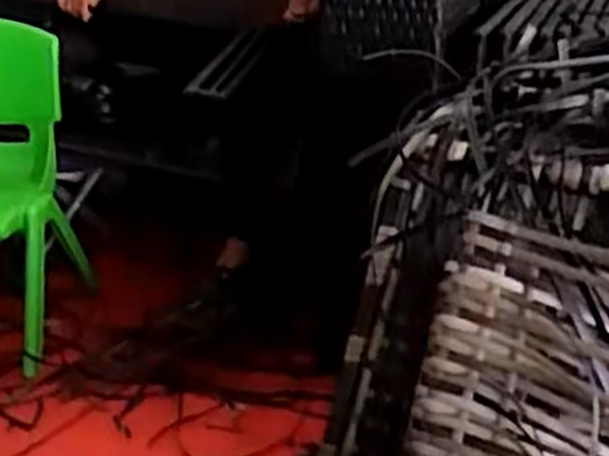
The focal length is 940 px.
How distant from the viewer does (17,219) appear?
1.48 metres

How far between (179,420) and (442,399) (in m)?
0.72

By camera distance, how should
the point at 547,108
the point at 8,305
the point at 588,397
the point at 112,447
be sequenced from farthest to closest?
the point at 8,305 > the point at 112,447 > the point at 547,108 > the point at 588,397

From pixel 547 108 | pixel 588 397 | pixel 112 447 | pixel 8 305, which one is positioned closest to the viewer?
pixel 588 397

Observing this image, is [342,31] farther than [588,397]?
Yes

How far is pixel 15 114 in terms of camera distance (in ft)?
5.31

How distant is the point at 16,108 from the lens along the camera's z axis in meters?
1.62

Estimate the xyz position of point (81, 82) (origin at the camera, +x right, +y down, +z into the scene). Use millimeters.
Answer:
(-417, -272, 1741)

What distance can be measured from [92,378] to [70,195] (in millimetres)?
439

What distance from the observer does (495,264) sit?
0.79 meters

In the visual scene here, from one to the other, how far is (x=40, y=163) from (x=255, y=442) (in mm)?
611

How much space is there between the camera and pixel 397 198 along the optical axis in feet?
3.13

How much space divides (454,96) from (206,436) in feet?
2.34

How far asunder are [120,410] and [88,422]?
5.3cm

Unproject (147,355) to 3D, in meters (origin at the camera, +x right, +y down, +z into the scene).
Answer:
(-0.264, 0.216, 1.569)

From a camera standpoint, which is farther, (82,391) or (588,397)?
(82,391)

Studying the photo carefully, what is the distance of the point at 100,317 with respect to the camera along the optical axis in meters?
1.74

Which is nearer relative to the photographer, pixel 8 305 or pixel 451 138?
pixel 451 138

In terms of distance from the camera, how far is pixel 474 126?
0.92 m

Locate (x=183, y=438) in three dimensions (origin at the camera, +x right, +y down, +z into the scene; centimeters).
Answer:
(-18.2, 31.8, 140.9)

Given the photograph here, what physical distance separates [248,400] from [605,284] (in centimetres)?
83.3

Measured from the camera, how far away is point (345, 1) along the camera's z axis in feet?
4.55

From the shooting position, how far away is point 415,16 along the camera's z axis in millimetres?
1344
